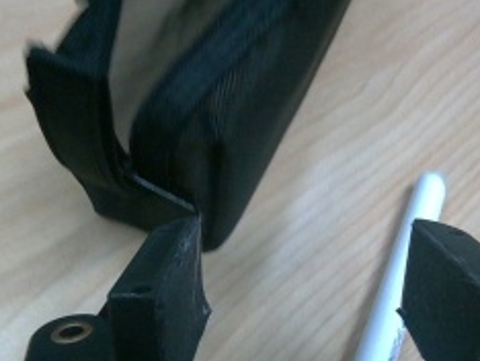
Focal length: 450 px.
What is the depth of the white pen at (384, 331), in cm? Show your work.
True size ≈ 1.1 cm
Opposite edges: (367, 326), (402, 338)
Size in the image = √((402 − 367)² + (338 − 326)²) = 37 px
Depth = focal length × true size ÷ size in the image = 450 × 1.1 ÷ 37 = 13.4 cm
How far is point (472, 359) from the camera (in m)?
0.078
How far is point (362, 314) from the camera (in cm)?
15.7
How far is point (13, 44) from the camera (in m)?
0.223
